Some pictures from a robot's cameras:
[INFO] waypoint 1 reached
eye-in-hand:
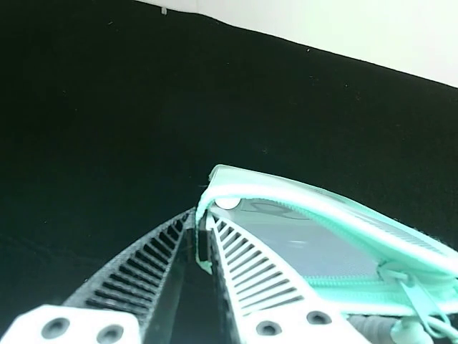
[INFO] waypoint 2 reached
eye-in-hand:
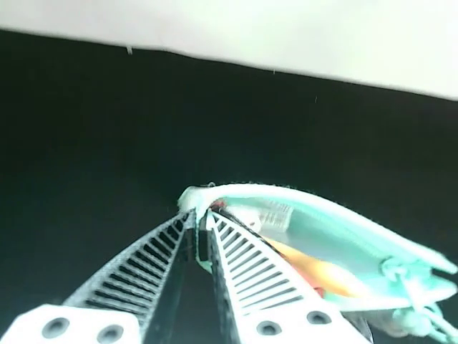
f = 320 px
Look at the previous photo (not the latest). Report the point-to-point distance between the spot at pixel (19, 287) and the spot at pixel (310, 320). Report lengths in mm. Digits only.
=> 267
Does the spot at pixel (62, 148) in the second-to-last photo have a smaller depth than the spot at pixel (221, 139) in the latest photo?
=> Yep
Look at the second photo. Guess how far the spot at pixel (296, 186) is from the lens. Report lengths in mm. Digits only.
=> 368
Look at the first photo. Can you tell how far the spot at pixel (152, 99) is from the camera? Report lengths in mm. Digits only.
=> 312
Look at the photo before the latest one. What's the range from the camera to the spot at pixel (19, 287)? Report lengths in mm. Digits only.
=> 261
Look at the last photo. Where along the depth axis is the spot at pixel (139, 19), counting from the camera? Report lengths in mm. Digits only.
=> 358
